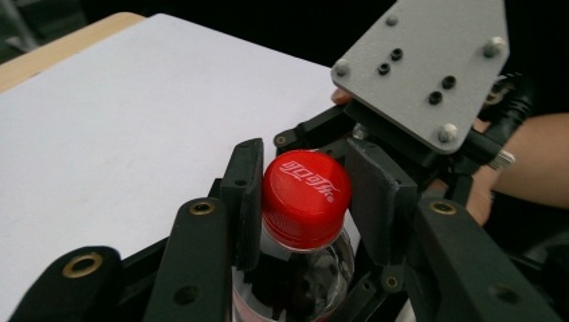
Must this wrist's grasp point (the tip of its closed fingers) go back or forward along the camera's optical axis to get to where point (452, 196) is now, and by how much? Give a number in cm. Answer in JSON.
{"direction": "forward", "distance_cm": 2.2}

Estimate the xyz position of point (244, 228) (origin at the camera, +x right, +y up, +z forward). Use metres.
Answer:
(-0.010, -0.019, 0.079)

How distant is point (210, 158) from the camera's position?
0.355 meters

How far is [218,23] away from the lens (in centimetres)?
104.7

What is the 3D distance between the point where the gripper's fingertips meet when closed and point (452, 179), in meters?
0.076

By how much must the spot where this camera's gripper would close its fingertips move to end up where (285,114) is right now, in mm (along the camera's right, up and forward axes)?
(-8, 73, 312)

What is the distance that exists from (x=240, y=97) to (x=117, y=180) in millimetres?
205

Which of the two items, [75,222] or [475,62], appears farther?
[75,222]

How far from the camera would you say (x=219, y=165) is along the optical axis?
0.350 metres

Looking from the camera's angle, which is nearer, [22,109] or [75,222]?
[75,222]

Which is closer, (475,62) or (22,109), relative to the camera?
(475,62)

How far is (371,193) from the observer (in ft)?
0.290

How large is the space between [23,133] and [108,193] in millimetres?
147

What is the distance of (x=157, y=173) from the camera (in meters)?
0.331

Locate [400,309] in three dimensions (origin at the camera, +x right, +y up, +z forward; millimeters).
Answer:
(110, -140, 271)

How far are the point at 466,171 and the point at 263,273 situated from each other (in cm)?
10.6

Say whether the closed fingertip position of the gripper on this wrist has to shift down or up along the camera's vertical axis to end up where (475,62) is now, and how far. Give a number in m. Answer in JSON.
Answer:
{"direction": "up", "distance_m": 0.040}

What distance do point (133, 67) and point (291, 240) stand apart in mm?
456

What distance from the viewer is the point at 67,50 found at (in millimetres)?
484

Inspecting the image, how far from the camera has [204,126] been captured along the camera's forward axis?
1.275 ft

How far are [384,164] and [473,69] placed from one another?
0.159ft

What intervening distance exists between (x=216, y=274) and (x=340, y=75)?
0.290ft

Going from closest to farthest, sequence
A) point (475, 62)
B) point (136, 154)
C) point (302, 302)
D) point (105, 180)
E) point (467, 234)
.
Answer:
point (467, 234), point (475, 62), point (302, 302), point (105, 180), point (136, 154)

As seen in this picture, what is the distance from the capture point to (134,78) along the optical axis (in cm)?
43.6

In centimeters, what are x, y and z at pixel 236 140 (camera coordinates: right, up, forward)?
(-6.1, 2.6, 38.0)

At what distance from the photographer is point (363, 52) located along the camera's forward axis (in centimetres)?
11.2

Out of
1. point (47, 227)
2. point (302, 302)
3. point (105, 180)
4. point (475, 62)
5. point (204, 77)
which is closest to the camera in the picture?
point (475, 62)
